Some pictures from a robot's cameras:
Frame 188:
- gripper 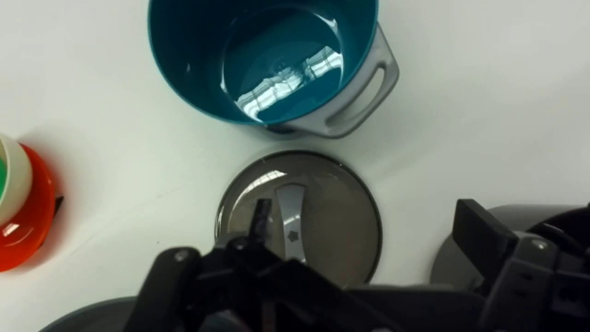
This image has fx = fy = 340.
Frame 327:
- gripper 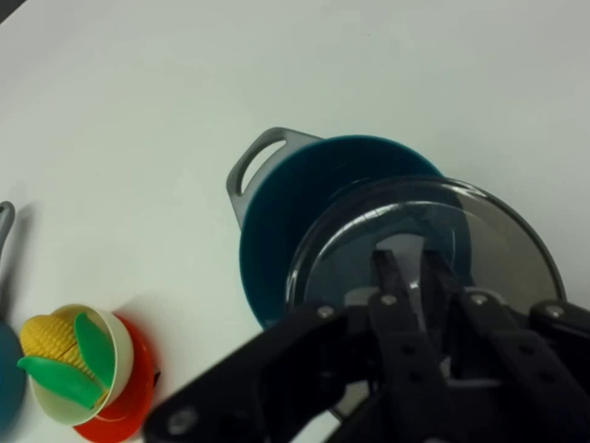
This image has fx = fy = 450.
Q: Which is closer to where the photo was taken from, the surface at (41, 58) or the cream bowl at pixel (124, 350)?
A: Closer: the cream bowl at pixel (124, 350)
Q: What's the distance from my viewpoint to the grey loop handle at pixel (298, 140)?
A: 22.5 cm.
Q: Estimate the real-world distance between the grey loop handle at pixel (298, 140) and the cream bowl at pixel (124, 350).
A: They're about 19.7 cm apart.
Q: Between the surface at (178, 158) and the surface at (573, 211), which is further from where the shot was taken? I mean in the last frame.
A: The surface at (178, 158) is more distant.
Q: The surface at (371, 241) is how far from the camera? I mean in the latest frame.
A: Roughly 18.8 cm.
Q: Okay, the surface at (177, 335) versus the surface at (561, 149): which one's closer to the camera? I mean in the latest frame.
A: The surface at (561, 149) is closer.
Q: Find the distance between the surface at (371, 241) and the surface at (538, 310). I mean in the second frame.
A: My estimate is 8.0 cm.
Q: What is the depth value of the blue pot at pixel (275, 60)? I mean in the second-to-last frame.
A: I'd say 24.1 cm.
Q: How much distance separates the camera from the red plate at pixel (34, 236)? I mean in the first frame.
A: Roughly 23.7 cm from the viewpoint.
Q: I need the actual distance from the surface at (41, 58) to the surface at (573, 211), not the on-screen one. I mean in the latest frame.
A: Close to 44.5 cm.
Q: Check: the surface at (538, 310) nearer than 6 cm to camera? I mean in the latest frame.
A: No
